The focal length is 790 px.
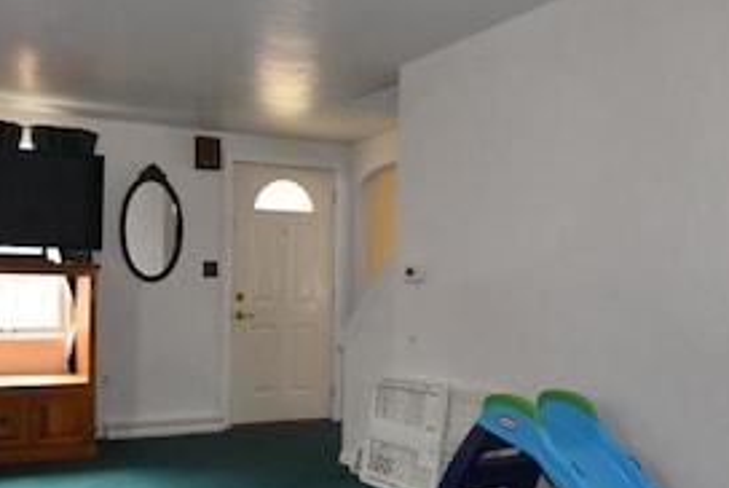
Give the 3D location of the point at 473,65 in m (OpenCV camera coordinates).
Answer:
(0.49, -0.85, 4.11)

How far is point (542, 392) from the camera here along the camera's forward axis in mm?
3525

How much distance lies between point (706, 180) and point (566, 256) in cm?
65

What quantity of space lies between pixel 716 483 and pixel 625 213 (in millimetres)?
1050

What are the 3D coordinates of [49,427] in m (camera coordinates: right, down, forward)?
(-1.99, 1.16, 4.65)

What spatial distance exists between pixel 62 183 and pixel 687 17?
3.60m

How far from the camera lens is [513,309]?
3823mm

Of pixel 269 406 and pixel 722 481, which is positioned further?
pixel 269 406

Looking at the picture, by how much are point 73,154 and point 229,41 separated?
1762mm

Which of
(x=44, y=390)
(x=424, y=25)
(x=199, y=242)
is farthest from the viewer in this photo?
(x=199, y=242)

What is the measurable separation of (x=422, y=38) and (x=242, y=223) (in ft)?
8.35

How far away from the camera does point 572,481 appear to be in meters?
2.84

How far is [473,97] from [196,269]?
8.81 ft

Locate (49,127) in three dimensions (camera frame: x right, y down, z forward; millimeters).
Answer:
(-2138, -795, 5120)

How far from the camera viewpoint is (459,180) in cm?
415

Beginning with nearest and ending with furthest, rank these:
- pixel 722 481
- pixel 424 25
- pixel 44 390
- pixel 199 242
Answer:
pixel 722 481
pixel 424 25
pixel 44 390
pixel 199 242

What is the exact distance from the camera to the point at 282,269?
6331 mm

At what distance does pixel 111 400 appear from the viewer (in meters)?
5.45

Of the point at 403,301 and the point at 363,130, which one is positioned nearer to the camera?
the point at 403,301

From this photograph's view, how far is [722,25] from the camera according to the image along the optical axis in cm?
310

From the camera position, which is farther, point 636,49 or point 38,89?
point 38,89

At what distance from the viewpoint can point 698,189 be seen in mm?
3139

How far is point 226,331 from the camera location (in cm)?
598
